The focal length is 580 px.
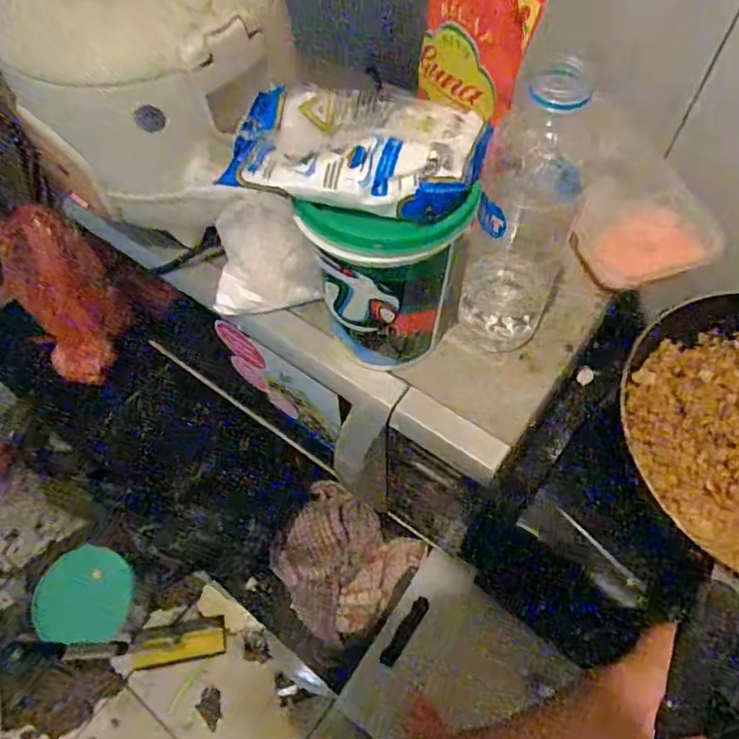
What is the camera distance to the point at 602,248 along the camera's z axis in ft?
1.61

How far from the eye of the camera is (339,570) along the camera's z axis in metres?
0.61

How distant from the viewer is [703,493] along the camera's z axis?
1.676 feet

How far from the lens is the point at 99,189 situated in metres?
0.42

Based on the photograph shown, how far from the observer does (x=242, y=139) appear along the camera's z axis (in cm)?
32.0

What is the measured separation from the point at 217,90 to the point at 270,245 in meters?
0.11

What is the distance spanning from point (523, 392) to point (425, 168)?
0.20 m

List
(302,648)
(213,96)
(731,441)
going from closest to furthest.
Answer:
(213,96), (731,441), (302,648)

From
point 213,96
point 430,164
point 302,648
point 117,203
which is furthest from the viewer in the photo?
point 302,648

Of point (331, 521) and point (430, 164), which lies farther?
point (331, 521)

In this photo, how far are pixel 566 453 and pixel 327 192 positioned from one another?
1.183 ft

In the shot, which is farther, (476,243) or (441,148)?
(476,243)

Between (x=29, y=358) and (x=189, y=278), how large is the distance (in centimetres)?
21.3

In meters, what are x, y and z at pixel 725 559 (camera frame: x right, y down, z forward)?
(0.300, 0.160, 0.485)

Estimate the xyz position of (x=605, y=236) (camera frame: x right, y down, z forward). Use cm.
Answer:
(20.2, -11.3, 49.3)

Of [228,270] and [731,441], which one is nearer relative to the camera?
[228,270]

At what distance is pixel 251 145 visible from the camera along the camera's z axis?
31.5 cm

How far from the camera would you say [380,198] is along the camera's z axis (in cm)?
30.1

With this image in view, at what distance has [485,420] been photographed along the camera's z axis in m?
0.42

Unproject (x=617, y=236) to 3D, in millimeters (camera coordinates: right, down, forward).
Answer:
(212, -114, 494)

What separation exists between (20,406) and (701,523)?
1.728ft

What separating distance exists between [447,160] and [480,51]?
0.16 m

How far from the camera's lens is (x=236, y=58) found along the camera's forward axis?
0.37m
